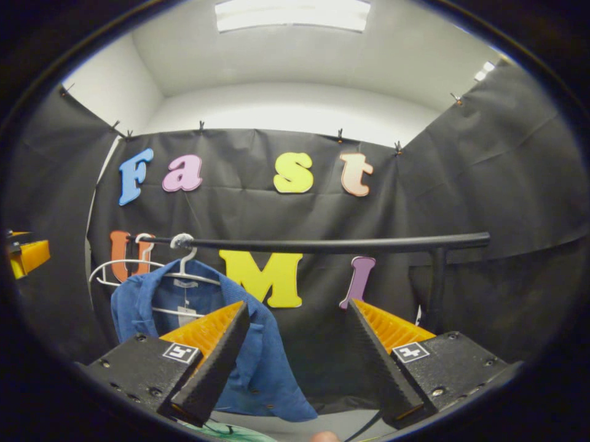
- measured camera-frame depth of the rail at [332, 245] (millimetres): 209
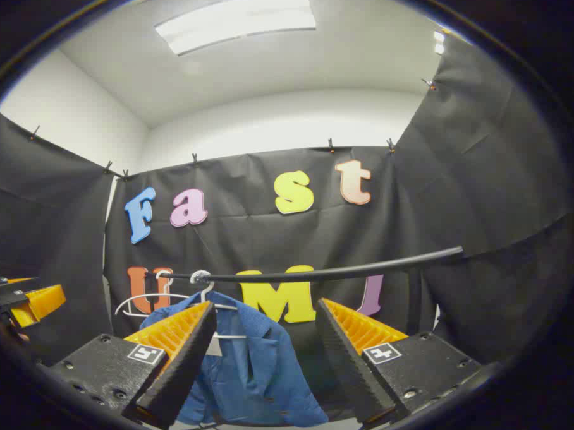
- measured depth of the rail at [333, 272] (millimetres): 249
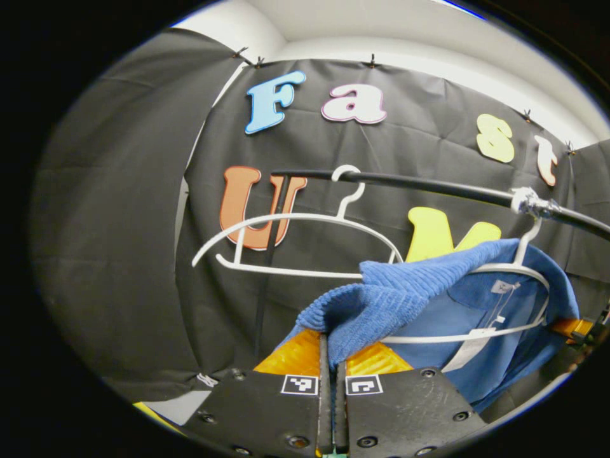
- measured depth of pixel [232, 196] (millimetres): 673
